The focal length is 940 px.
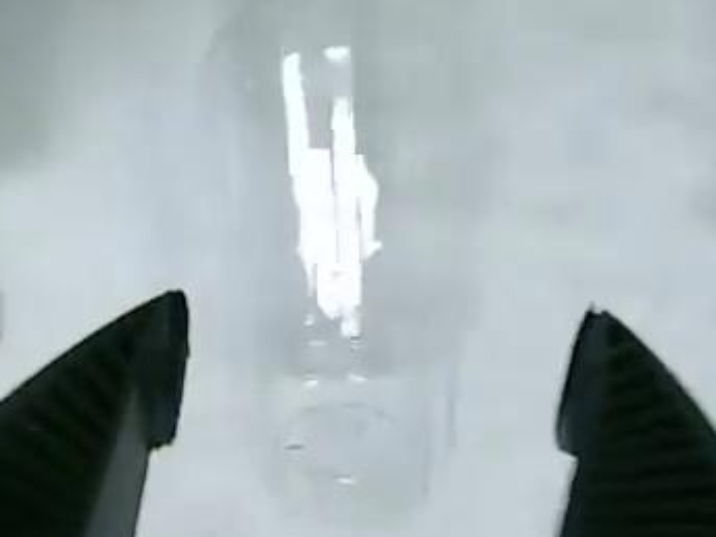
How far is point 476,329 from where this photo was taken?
21.5 centimetres

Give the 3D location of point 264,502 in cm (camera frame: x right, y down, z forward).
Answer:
(-2.4, 5.9, 24.1)

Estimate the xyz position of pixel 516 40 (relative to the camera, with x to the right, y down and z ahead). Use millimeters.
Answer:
(30, -44, 182)

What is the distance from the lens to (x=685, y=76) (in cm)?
19.0

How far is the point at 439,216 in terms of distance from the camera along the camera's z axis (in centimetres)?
20.1

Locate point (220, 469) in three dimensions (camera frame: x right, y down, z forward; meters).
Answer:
(-0.035, 0.050, 0.236)

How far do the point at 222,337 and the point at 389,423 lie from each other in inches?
1.79

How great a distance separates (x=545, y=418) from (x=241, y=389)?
2.82 inches

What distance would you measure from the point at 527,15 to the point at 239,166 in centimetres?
6.4

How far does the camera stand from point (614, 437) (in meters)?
0.109

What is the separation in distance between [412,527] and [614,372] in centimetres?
13.3

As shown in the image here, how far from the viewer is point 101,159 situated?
0.191 meters

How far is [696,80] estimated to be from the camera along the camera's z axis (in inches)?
7.49

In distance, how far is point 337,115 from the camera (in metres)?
0.189

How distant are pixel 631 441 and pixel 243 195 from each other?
0.109 m

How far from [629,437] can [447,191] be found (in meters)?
0.096

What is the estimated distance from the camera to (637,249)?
0.206m

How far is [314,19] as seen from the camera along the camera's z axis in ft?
0.585
